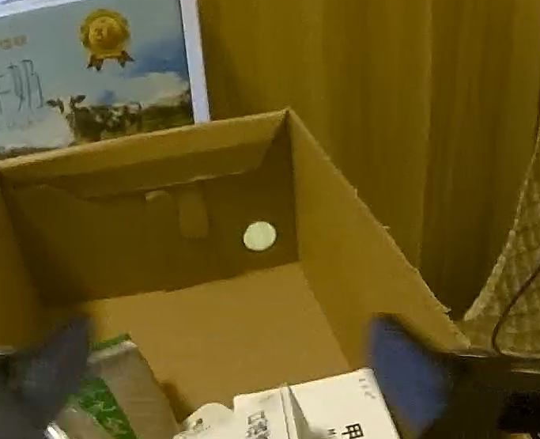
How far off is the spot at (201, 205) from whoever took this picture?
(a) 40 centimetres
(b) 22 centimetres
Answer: a
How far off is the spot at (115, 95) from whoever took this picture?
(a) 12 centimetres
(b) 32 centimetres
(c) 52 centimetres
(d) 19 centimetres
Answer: c
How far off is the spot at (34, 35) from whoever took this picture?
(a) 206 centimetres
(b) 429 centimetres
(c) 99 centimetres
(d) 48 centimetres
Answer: d
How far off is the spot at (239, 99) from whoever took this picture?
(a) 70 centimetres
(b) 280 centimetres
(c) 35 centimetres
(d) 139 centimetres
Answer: a
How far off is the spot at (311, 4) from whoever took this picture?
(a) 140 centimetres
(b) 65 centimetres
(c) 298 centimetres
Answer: b
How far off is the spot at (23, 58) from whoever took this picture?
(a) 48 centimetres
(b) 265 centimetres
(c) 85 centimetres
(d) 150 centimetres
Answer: a
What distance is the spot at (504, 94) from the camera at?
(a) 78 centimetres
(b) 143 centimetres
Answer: a
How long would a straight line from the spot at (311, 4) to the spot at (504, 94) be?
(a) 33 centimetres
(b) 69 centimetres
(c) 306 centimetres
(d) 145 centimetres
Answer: a
